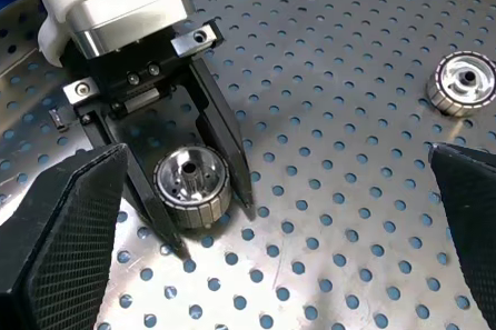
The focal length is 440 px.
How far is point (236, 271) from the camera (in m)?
0.216
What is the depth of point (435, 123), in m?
0.267
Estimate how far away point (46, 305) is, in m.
0.062
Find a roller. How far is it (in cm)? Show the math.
Location: (192, 190)
Endpoints: (177, 150), (215, 222)
Apparent span = √((215 - 177)² + (222 - 150)²) = 81 px
Actual span ≈ 4.0 cm
Distance from the camera = focal length · actual span / apparent span = 440 · 4.0 / 81 = 21.7 cm
